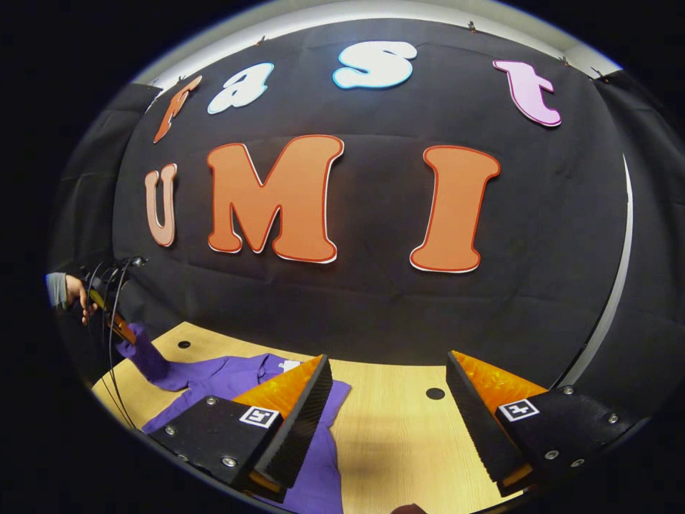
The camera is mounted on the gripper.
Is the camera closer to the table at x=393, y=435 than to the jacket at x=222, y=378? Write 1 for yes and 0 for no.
1

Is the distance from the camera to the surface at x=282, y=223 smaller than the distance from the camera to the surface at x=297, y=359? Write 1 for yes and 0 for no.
1

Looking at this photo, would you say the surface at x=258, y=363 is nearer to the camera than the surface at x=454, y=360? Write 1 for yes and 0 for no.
0

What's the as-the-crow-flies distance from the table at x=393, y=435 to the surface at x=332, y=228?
They're about 53.5 cm apart.

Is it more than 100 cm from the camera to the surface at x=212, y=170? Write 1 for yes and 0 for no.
0

